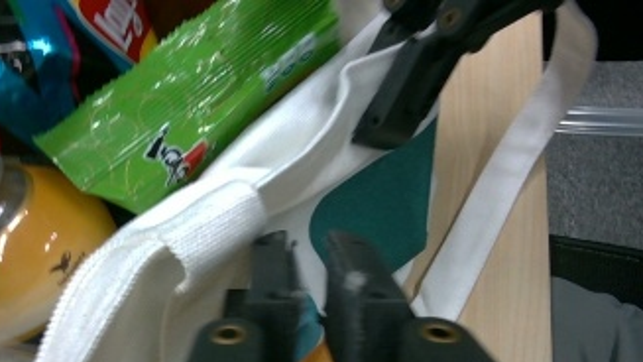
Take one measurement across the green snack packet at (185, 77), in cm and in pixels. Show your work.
Actual span ≈ 3.8 cm
Edge pixels: (160, 44), (232, 138)
Span in pixels = √((232 - 160)² + (138 - 44)²) = 118 px
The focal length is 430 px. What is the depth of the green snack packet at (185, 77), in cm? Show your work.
Distance = focal length · actual span / span in pixels = 430 · 3.8 / 118 = 13.8 cm
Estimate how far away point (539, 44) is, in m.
0.317
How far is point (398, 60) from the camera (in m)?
0.131
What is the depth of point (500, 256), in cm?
23.8
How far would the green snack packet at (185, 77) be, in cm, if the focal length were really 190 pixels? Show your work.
Distance = focal length · actual span / span in pixels = 190 · 3.8 / 118 = 6.1 cm
